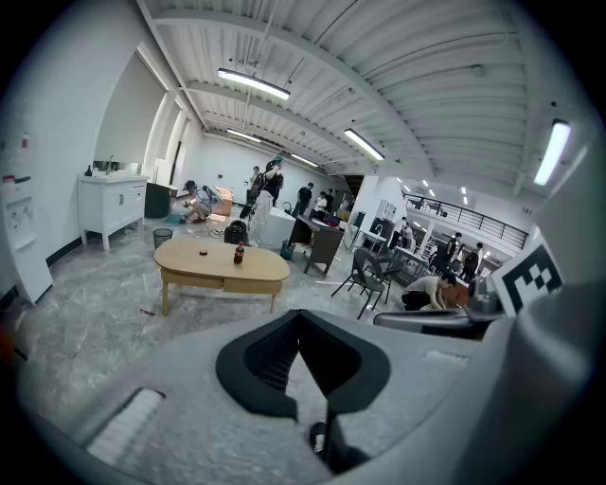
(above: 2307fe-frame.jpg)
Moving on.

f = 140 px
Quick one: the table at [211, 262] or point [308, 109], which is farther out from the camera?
point [308, 109]
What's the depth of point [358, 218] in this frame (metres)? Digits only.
4.86
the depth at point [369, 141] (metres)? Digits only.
2.85
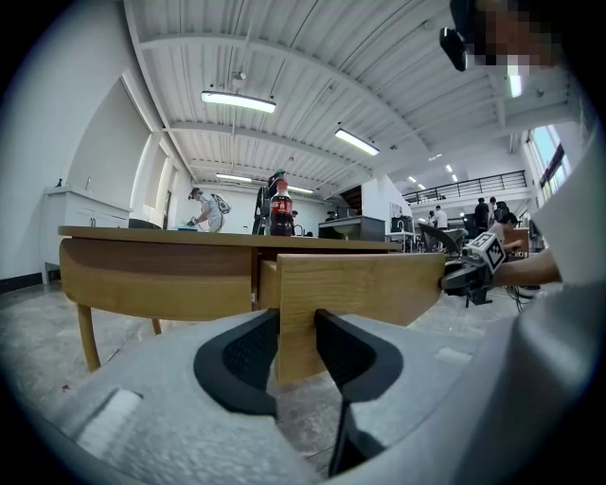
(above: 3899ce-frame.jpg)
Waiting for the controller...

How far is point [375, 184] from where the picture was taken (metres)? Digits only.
4.28
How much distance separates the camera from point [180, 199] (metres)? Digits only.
3.70
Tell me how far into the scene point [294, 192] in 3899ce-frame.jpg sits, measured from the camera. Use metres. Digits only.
5.45
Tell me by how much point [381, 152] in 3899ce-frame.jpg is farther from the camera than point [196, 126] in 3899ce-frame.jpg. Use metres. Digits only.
1.02
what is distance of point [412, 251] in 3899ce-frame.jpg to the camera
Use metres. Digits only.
3.18
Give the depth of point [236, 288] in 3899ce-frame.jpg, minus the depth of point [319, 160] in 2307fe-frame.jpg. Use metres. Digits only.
-4.99
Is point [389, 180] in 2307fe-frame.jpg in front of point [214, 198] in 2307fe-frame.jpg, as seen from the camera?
No
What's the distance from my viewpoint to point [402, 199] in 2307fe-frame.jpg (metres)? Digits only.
5.46
